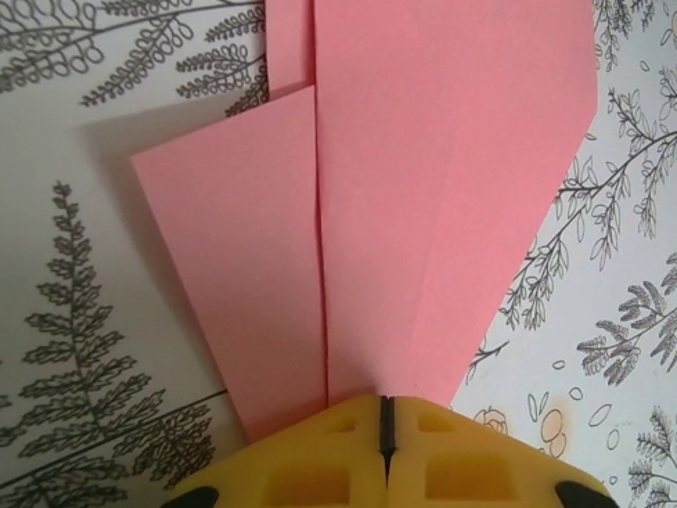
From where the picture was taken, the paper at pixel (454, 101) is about 4.0 inches away.
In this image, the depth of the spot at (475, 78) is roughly 4.2 inches.
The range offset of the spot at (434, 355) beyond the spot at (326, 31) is 0.8 inches.
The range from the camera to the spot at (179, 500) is 2.5 inches.
